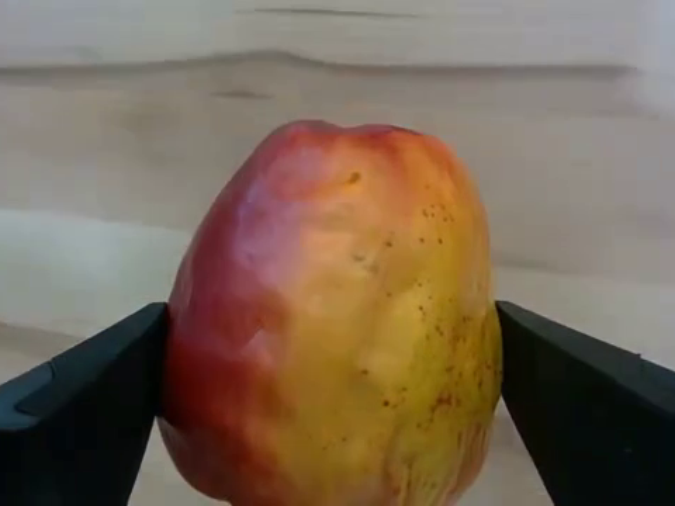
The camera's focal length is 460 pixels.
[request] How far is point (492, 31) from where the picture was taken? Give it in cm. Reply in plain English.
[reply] 13.0 centimetres or so.
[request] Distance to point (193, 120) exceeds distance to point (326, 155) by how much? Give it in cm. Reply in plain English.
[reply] Point (193, 120) is 6.0 centimetres farther back.
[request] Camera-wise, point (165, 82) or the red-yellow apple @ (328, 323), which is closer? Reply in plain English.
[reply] the red-yellow apple @ (328, 323)
